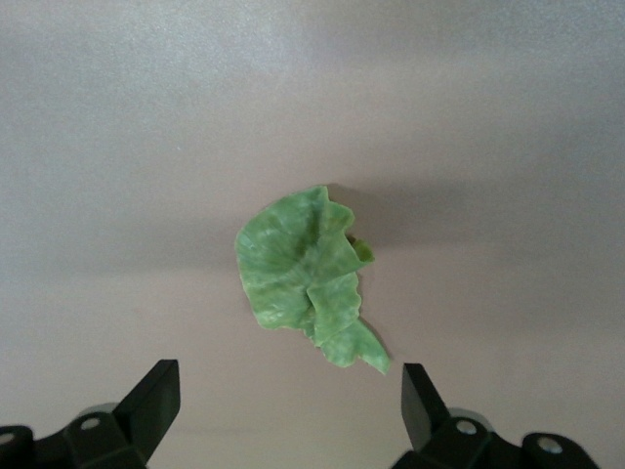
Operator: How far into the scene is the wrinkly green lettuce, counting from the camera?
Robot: 0.243m
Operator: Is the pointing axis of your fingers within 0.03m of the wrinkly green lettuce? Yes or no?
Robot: no
